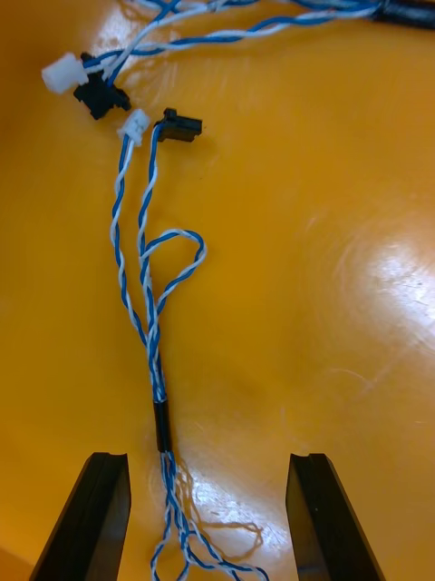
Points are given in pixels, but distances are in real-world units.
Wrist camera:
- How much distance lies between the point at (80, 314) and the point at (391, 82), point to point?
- 4.3 in
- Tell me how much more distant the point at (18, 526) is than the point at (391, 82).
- 1.9 in
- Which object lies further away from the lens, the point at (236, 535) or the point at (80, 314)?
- the point at (236, 535)
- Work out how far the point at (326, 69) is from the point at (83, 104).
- 2.5 in
